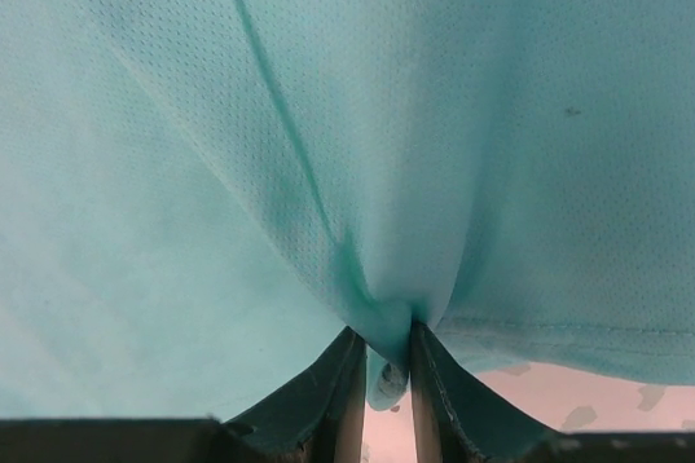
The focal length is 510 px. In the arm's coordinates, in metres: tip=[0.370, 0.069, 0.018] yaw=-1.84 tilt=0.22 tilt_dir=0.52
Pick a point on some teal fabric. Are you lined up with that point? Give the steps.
Teal fabric: pixel (238, 154)
Where the gripper would land: (386, 332)
Error right in the image ≈ -0.037 m
Error up in the image ≈ 0.053 m
Image right, in the arm's axes = (cos(yaw), sin(yaw)) = (cos(-1.84), sin(-1.84)) = (-0.266, -0.964)
Image up, in the arm's axes = (-sin(yaw), cos(yaw)) = (0.964, -0.266)
Move = error right * image right + error up * image up = -0.037 * (-0.266, -0.964) + 0.053 * (0.964, -0.266) = (0.061, 0.022) m
Goal = tip + move = (0.370, 0.069) + (0.061, 0.022) = (0.431, 0.091) m
Distance to move = sqrt(0.061^2 + 0.022^2) = 0.065 m
Lined up (within 0.02 m)? 0.065 >= 0.02, so no
